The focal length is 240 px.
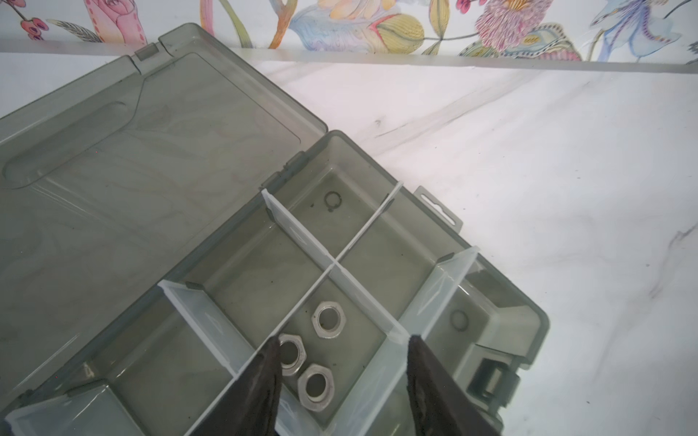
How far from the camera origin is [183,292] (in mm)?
144

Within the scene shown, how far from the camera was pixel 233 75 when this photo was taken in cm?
24.0

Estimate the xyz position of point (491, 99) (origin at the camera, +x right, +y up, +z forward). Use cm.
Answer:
(17.3, 12.4, 29.0)

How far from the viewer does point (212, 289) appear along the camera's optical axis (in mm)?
183

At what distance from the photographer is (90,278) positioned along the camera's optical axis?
0.176 m

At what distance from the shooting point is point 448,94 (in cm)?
28.4

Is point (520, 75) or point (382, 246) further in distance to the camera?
point (520, 75)

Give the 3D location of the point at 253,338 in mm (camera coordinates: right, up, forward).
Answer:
(-66, -85, 176)

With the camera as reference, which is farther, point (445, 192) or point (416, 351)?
point (445, 192)

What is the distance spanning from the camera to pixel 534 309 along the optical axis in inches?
6.39

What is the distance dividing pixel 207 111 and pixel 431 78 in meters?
0.246

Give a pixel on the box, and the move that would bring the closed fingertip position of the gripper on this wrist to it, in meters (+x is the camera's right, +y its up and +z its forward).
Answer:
(522,321), offset (0.125, -0.021, 0.077)

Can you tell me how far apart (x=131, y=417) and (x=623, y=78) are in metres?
0.620

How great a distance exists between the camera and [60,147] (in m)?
0.204

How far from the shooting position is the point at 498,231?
233 millimetres

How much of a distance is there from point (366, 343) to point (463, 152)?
0.659 feet

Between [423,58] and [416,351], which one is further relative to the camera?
[423,58]

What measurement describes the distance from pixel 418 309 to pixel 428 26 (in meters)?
0.313
